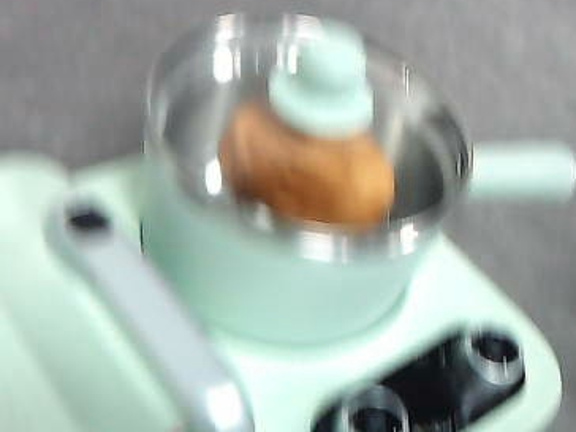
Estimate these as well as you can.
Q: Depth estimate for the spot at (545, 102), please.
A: 65.3 cm
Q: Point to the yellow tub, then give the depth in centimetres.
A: I'd need a view that shows the yellow tub, and this one doesn't.
